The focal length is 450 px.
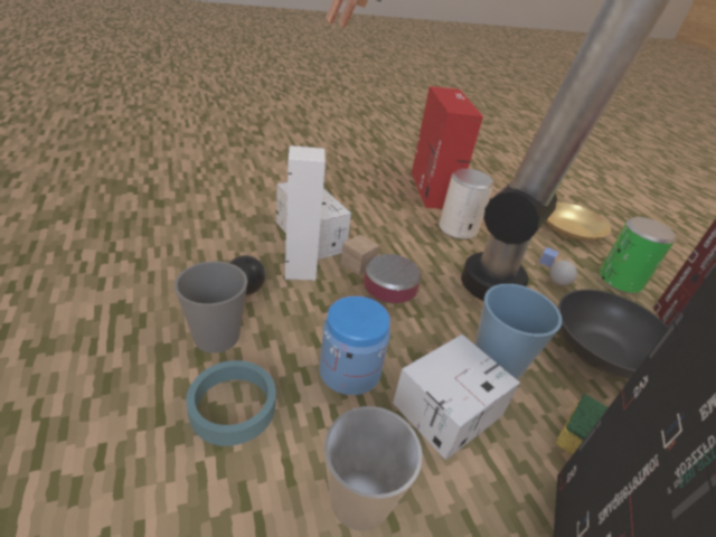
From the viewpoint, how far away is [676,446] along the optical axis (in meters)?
0.28

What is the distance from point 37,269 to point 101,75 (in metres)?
0.93

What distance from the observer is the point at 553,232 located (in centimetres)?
89.6

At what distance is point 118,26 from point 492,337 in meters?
2.00

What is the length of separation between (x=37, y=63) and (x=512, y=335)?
155.2 cm

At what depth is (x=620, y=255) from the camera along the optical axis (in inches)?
29.02

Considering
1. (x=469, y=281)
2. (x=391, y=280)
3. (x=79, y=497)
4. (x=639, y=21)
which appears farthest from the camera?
(x=469, y=281)

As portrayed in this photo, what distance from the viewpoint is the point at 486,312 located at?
0.52 meters

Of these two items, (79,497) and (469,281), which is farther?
(469,281)

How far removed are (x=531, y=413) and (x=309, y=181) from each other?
397 mm

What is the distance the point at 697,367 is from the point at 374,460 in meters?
0.28

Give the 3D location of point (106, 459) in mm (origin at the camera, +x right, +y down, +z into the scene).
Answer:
(-242, 184, 434)

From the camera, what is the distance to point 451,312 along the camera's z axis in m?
0.67

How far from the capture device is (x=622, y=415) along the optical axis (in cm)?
37.0

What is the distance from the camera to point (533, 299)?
0.56 metres

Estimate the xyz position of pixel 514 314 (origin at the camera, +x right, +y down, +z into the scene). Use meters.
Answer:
(0.199, 0.059, 0.575)

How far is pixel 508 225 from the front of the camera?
2.036ft

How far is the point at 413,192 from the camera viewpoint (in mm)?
957

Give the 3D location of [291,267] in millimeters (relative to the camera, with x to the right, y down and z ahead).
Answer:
(-99, -1, 668)

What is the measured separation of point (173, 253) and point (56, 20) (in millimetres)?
1676

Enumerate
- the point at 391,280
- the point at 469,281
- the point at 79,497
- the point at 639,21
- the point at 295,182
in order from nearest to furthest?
the point at 79,497
the point at 639,21
the point at 295,182
the point at 391,280
the point at 469,281

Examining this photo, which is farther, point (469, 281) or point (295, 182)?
point (469, 281)

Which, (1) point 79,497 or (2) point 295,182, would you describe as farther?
(2) point 295,182
